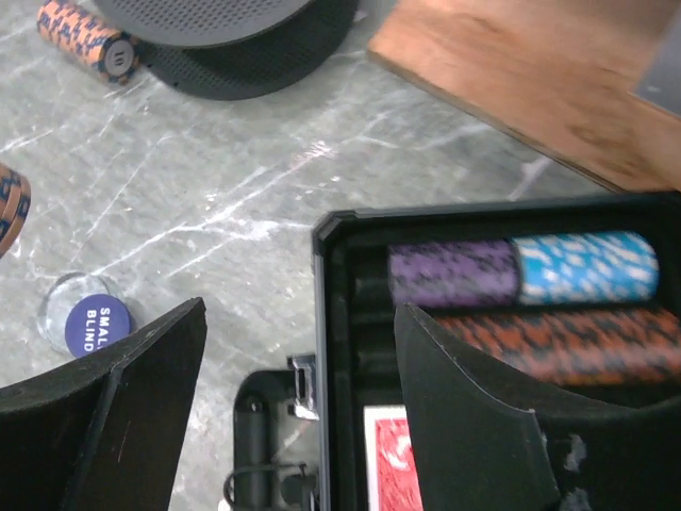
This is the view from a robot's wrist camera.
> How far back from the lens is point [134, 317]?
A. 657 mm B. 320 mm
B
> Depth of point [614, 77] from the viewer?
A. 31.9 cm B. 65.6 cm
A
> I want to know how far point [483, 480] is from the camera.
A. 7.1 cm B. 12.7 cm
A
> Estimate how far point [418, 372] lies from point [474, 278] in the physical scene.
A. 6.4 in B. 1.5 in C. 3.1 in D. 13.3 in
A
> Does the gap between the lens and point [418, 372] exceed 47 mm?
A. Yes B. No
A
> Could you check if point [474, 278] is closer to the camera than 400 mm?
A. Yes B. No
A
